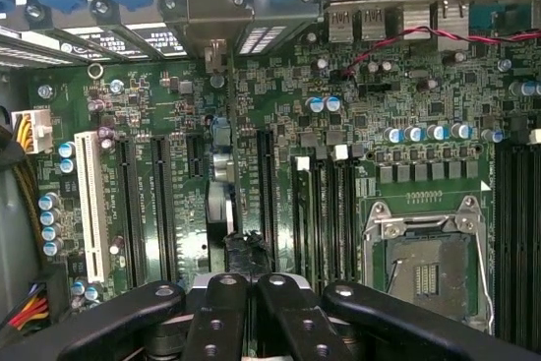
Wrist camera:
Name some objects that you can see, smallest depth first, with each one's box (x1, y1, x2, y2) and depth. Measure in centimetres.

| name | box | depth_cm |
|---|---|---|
| white power connector | [11, 109, 53, 154] | 20.7 |
| white PCI slot | [74, 132, 110, 282] | 21.5 |
| blue capacitor | [326, 96, 341, 112] | 21.7 |
| blue capacitor | [306, 97, 325, 113] | 21.9 |
| blue capacitor | [58, 142, 76, 158] | 22.0 |
| black memory slot | [257, 131, 278, 271] | 22.3 |
| black memory slot | [186, 134, 205, 178] | 22.4 |
| green motherboard | [29, 37, 541, 331] | 22.7 |
| black memory slot | [150, 137, 178, 281] | 22.9 |
| black memory slot | [116, 139, 147, 287] | 22.9 |

